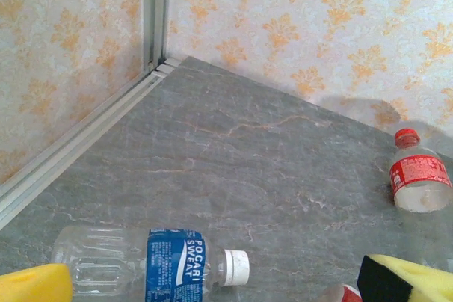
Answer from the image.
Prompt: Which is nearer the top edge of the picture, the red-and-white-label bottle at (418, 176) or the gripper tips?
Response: The red-and-white-label bottle at (418, 176).

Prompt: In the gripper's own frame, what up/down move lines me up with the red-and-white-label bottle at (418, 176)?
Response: 4.0 inches down.

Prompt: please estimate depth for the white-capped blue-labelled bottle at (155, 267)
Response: Approximately 9.0 inches.

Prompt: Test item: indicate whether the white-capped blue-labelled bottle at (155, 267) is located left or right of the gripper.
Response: Left.

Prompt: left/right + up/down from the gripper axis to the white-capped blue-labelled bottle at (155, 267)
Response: 1.8 inches left, 4.0 inches down.

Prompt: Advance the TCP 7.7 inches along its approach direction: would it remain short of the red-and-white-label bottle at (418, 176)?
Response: Yes.

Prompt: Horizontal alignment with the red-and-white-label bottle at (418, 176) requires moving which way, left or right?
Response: Right.

